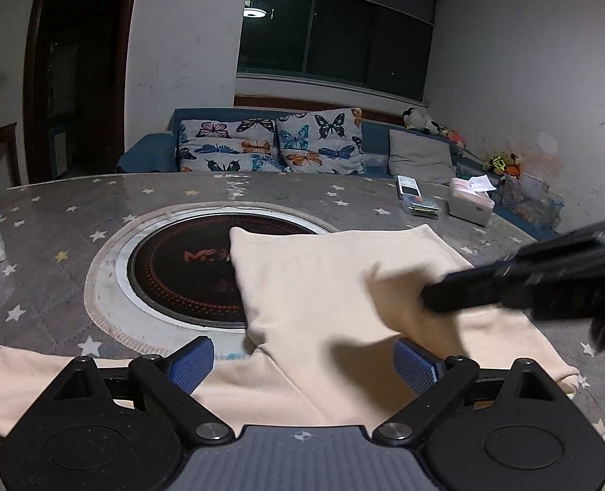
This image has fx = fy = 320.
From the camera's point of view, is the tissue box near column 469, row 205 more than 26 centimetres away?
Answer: Yes.
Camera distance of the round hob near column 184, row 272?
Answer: Roughly 30.2 centimetres from the viewpoint.
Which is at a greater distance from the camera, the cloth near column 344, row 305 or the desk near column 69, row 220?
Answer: The desk is further away.
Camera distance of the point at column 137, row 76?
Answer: The depth is 168.4 centimetres.
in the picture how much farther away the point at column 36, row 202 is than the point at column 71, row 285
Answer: About 16.8 centimetres further away.
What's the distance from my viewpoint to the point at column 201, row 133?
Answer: Looks like 179.8 centimetres.
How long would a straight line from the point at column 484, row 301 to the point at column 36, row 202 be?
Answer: 64.6 centimetres or so.
